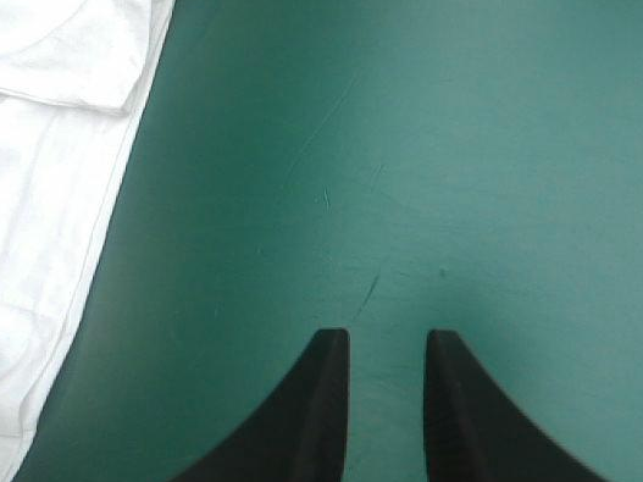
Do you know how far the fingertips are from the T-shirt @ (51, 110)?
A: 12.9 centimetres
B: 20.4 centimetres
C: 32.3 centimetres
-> C
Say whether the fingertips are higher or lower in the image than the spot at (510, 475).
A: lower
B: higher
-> B
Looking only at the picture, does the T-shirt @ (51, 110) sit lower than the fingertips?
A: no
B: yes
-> A
